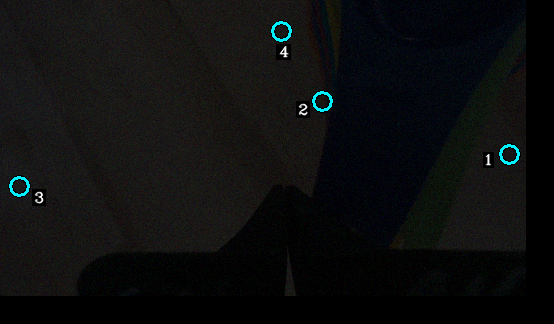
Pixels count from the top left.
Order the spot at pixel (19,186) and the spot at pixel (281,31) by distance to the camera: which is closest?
spot at pixel (281,31)
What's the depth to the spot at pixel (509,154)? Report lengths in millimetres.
132
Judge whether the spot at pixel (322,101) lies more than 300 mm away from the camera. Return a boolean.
False
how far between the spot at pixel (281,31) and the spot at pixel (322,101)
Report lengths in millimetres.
54
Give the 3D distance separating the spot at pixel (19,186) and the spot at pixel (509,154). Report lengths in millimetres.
373
